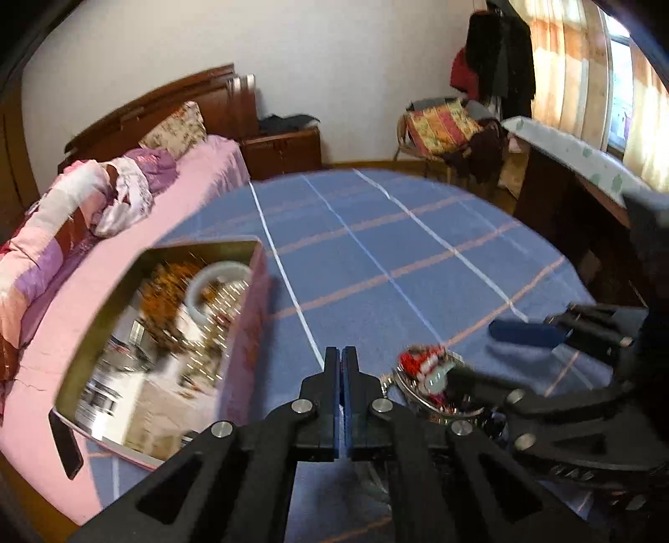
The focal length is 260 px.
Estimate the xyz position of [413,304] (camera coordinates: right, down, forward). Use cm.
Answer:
(6.7, 1.4, 22.0)

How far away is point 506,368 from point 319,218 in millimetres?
270

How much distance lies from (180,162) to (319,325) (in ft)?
5.258

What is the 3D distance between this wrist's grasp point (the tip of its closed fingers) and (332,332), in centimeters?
7.3

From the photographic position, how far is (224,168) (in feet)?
3.665

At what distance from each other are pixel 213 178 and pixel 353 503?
1.206 metres

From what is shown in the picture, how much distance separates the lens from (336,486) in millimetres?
118

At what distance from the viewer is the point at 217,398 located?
113mm

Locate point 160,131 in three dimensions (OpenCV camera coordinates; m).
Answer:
(-1.177, -1.046, 1.167)

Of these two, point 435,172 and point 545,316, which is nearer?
point 545,316

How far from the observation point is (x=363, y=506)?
0.354 feet

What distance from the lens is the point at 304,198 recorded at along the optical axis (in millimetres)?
363

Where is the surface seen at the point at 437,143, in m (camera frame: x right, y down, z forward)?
(0.558, -0.810, 1.195)

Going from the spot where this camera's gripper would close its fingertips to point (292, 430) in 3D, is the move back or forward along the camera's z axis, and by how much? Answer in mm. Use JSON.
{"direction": "back", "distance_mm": 63}

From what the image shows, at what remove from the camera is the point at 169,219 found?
2.317 feet

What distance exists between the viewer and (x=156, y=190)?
0.881 metres

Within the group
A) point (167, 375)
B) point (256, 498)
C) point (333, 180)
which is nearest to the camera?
point (256, 498)

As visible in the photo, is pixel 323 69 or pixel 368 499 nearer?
pixel 368 499

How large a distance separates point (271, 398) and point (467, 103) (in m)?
1.801

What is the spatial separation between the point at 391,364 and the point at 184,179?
4.129ft

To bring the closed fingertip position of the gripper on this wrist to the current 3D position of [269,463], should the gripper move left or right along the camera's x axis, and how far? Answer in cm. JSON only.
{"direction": "left", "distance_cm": 1.7}

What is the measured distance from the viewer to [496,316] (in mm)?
203

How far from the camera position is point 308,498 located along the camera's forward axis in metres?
0.112

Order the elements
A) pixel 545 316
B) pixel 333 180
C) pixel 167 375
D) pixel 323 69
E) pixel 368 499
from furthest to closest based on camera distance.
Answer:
pixel 323 69
pixel 333 180
pixel 545 316
pixel 167 375
pixel 368 499

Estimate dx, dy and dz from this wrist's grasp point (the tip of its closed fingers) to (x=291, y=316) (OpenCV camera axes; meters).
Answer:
(-0.039, -0.011, 0.085)

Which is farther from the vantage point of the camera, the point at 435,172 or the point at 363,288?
the point at 435,172

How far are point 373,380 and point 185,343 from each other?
0.166 metres
